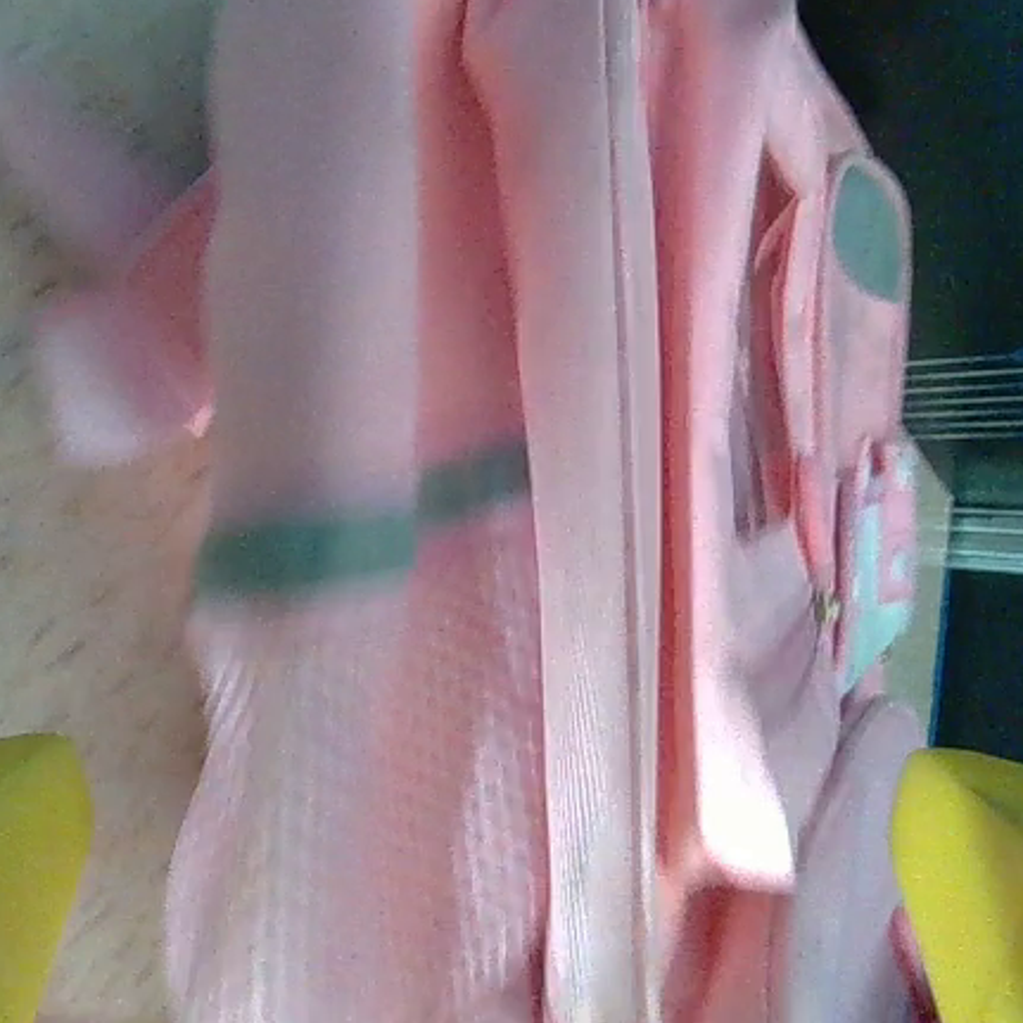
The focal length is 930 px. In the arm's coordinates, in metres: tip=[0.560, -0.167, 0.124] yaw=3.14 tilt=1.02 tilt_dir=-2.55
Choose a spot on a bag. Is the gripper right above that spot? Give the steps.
Bag: pixel (530, 271)
Spot straight below the gripper: (318, 749)
Gap right in the image ~ 0.024 m
Gap up in the image ~ 0.059 m
Image right, in the arm's axes = (cos(yaw), sin(yaw)) = (cos(3.14), sin(3.14)) = (-1.000, 0.002)
Image up, in the arm's axes = (-sin(yaw), cos(yaw)) = (-0.002, -1.000)
Move = gap right * image right + gap up * image up = 0.024 * (-1.000, 0.002) + 0.059 * (-0.002, -1.000) = (-0.024, -0.059) m
New position = tip + move = (0.560, -0.167) + (-0.024, -0.059) = (0.536, -0.226) m
Distance to move = sqrt((-0.024)**2 + (-0.059)**2) = 0.064 m
Lined up (within 0.02 m)? 0.064 >= 0.02, so no
